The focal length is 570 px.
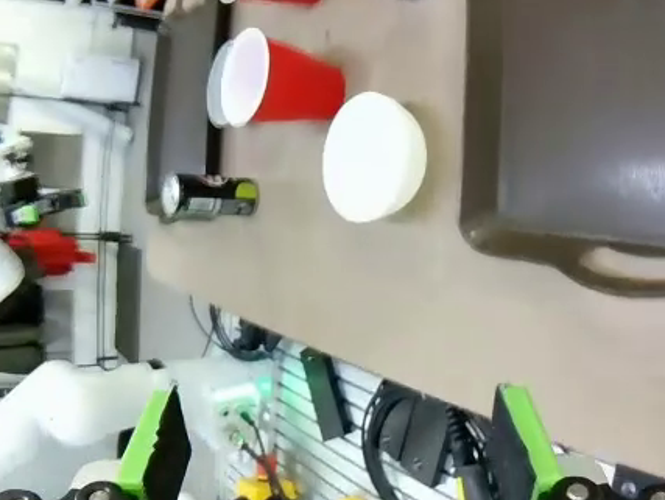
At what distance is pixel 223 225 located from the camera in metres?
0.83

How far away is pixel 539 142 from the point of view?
0.40 m

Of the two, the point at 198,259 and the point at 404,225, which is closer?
the point at 404,225

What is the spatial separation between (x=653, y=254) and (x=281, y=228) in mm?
456

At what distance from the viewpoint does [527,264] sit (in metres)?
0.41

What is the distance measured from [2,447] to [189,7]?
2.569 feet

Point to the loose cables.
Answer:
(377, 471)

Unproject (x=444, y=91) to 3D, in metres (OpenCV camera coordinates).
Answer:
(0.098, -0.139, 0.475)

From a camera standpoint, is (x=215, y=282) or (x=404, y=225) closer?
(x=404, y=225)

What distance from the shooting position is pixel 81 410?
2.550 ft

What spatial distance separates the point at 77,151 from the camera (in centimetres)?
385.1

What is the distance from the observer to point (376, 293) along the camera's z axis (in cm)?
55.1

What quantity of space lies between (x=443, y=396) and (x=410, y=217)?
0.16m

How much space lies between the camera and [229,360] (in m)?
1.01

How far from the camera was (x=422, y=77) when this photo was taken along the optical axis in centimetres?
49.7

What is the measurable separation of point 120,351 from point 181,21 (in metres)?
3.91

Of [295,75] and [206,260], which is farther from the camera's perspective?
[206,260]

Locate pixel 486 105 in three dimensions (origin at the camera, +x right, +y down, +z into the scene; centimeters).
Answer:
(12.0, -11.3, 42.0)
